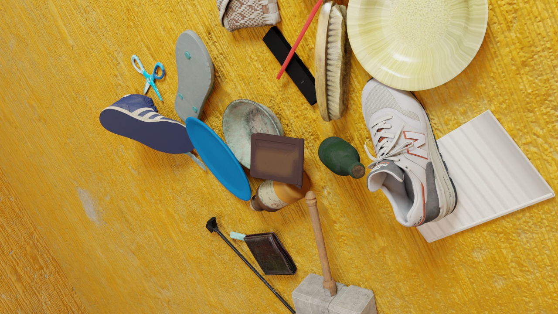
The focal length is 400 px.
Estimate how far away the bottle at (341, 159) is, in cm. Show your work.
Opposite edges: (321, 141), (363, 176)
Physical span across the line of sight: about 8.4 cm
Span in the image = sqrt((363 - 321)^2 + (176 - 141)^2) = 55 px
Depth = focal length * physical span / span in the image = 400 * 8.4 / 55 = 61.1 cm
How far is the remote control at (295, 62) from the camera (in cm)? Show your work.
Opposite edges: (266, 33), (316, 102)
Physical span across the line of sight: about 15.0 cm
Span in the image = sqrt((316 - 266)^2 + (102 - 33)^2) = 85 px
Depth = focal length * physical span / span in the image = 400 * 15.0 / 85 = 70.6 cm
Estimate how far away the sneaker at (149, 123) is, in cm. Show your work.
Opposite edges: (101, 111), (194, 148)
Physical span across the line of sight: about 25.0 cm
Span in the image = sqrt((194 - 101)^2 + (148 - 111)^2) = 100 px
Depth = focal length * physical span / span in the image = 400 * 25.0 / 100 = 100.0 cm
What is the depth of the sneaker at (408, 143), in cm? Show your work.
Opposite edges: (369, 80), (425, 223)
Physical span across the line of sight: about 22.3 cm
Span in the image = sqrt((425 - 369)^2 + (223 - 80)^2) = 154 px
Depth = focal length * physical span / span in the image = 400 * 22.3 / 154 = 57.9 cm
